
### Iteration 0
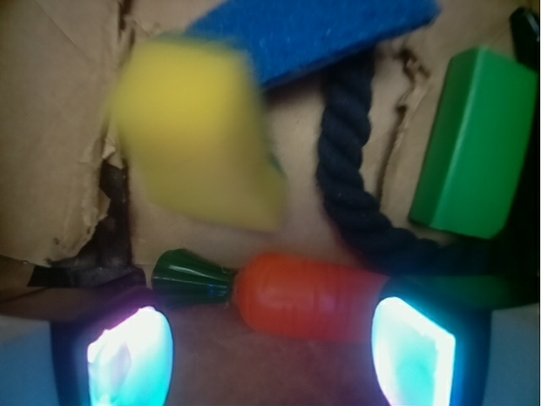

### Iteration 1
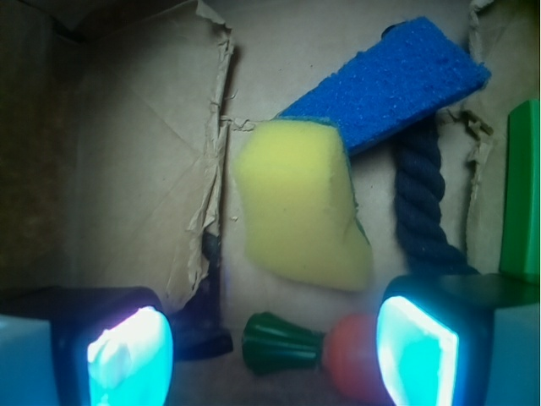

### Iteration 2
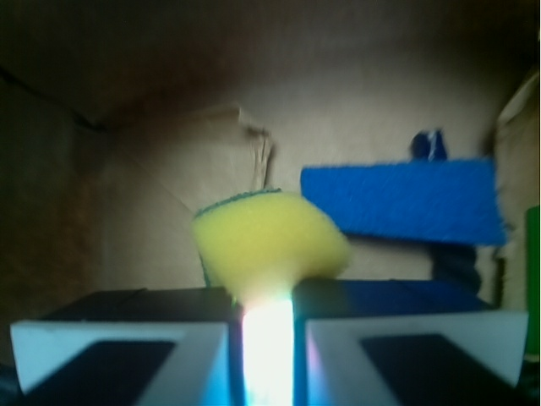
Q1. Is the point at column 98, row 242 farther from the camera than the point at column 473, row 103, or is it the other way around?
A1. The point at column 98, row 242.

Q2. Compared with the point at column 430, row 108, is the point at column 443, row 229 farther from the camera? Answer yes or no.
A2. No.

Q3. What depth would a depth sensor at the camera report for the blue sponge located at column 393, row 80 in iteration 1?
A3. 8.6 centimeters.

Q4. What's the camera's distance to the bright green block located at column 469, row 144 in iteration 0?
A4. 8.5 centimeters.

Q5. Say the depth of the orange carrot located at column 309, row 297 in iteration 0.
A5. 9.2 centimeters.

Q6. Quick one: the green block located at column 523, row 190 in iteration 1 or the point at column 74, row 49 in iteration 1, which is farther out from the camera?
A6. The point at column 74, row 49 in iteration 1.

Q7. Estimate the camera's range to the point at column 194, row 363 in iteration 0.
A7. 9.4 centimeters.

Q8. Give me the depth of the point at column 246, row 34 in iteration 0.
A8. 8.0 centimeters.

